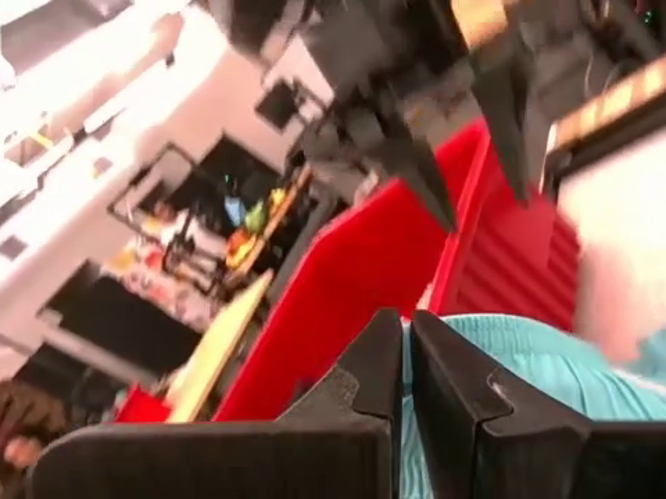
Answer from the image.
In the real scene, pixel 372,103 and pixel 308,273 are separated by 55.0 centimeters, point to point.
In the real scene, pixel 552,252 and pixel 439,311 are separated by 23.4 centimeters, point to point.
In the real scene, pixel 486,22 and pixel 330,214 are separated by 358.7 centimeters, point to point.
